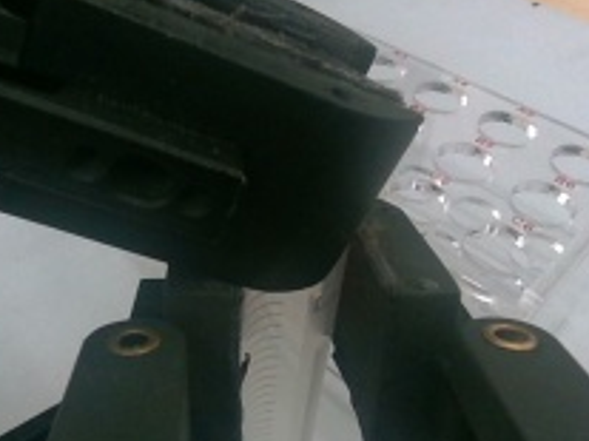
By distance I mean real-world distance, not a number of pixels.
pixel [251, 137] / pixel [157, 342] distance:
0.027 m
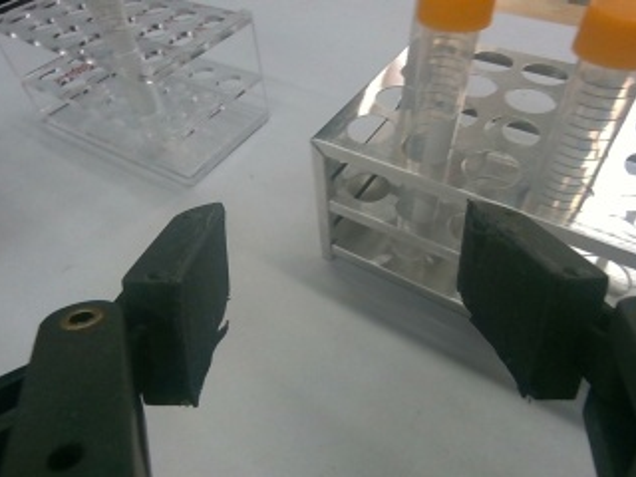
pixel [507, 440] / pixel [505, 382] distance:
0.022 m
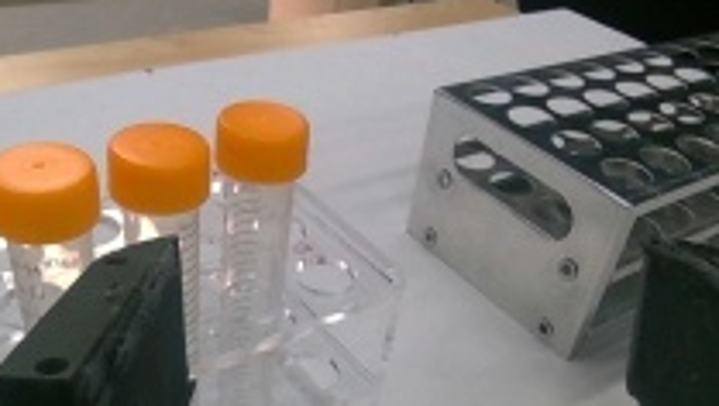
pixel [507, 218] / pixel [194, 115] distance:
0.209 m
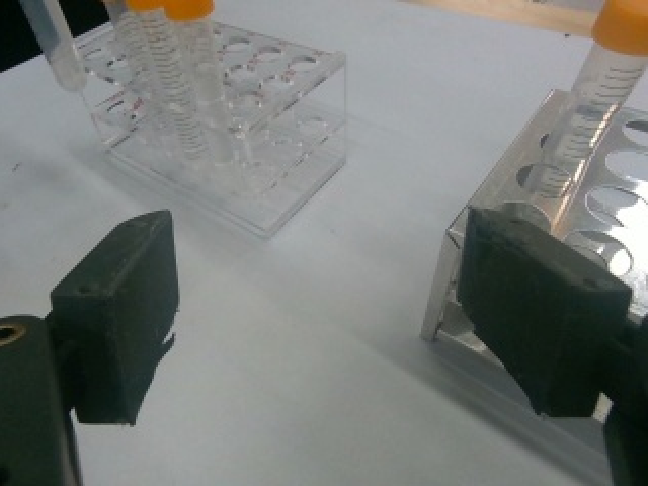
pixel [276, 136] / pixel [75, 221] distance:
0.135 m
